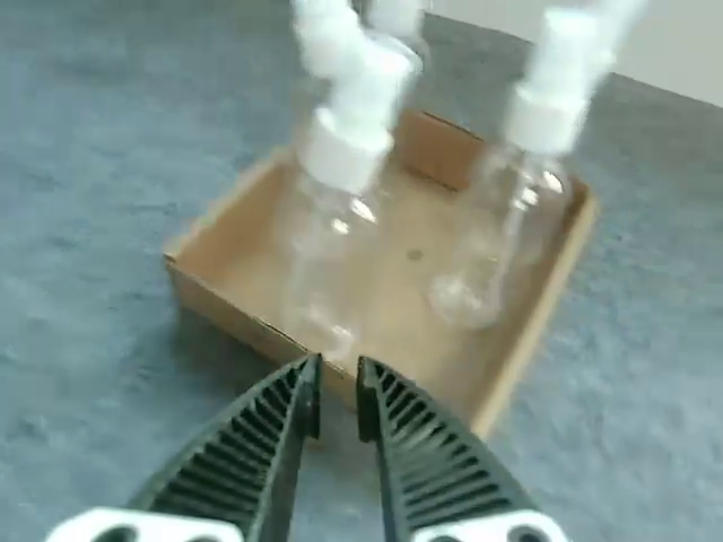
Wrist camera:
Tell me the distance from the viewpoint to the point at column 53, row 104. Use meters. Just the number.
0.324

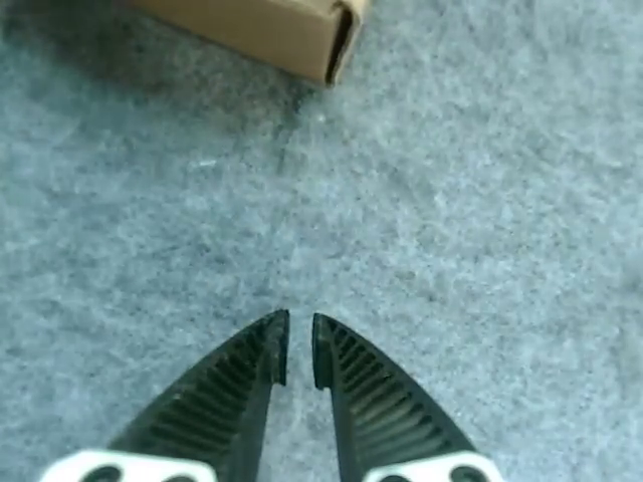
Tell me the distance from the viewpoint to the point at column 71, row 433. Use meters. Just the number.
0.118

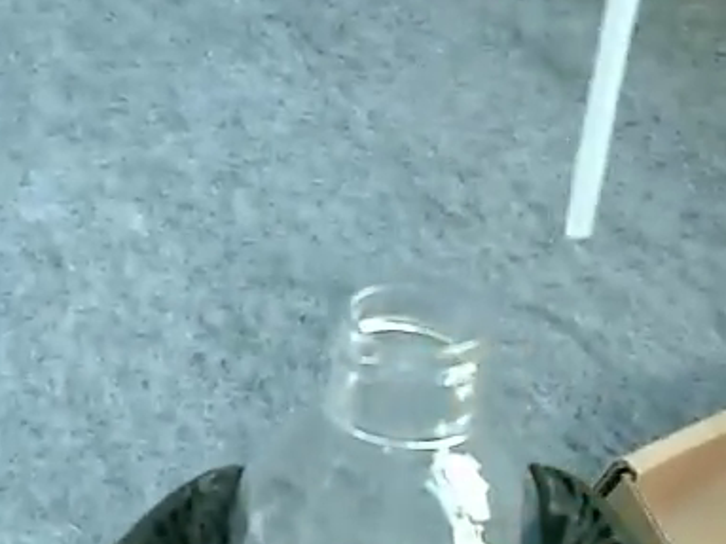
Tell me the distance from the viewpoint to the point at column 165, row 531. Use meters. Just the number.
0.106

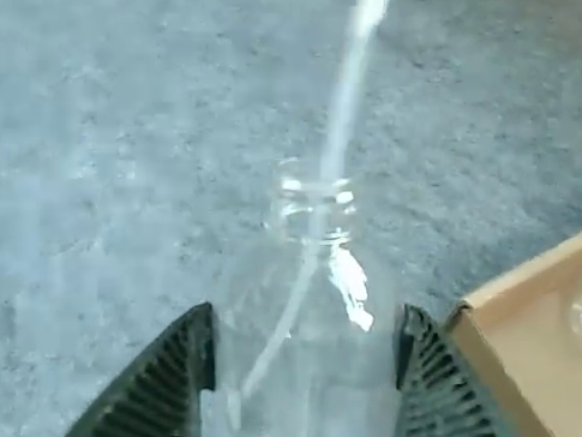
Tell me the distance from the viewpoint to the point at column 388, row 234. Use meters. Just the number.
0.259

